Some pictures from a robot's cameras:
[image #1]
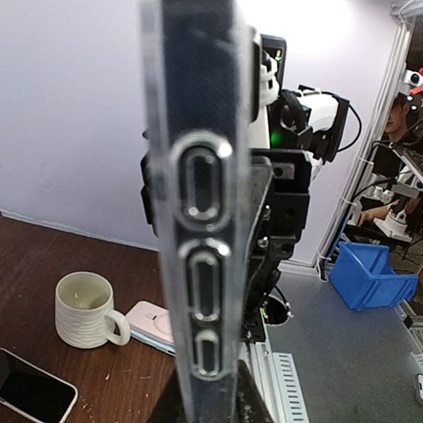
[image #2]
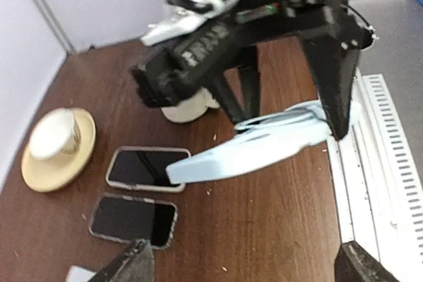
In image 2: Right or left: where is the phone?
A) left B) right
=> A)
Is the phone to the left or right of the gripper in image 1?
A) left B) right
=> A)
